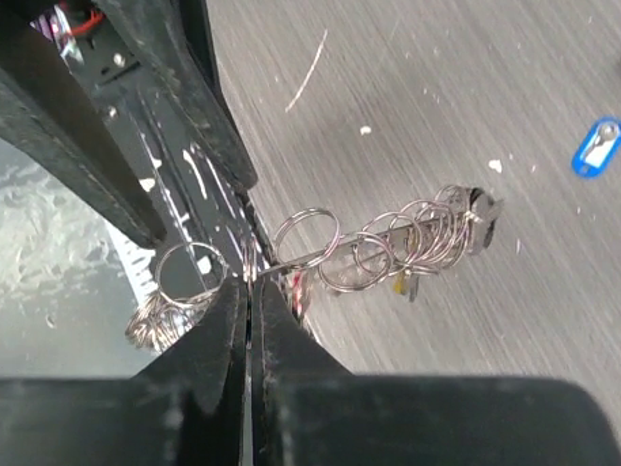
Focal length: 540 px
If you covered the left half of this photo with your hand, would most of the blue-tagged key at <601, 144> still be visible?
yes
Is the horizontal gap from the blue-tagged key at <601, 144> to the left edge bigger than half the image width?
yes
